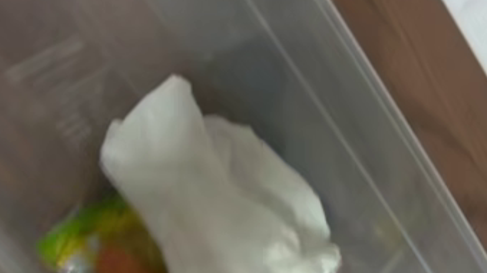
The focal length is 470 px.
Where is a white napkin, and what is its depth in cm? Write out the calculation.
Location: (227, 206)
Edges: (152, 234), (280, 160)
Apparent span = sqrt((280 - 152)^2 + (234 - 160)^2) = 148 px
True span ≈ 6.7 cm
Depth = focal length * true span / apparent span = 470 * 6.7 / 148 = 21.3 cm
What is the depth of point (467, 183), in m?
0.36
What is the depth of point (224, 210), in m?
0.20
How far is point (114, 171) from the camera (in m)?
0.18
